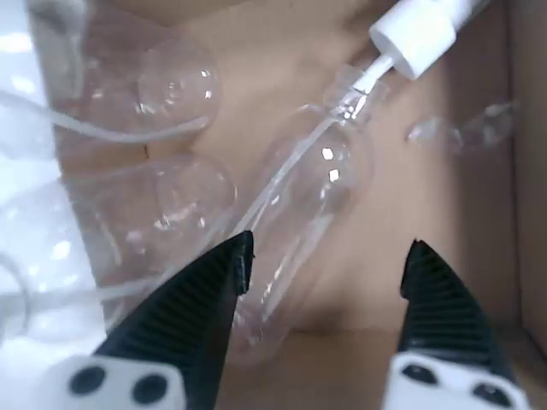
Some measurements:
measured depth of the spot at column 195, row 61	17 cm.
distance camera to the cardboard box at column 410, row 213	16 cm.
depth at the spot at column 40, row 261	20 cm.
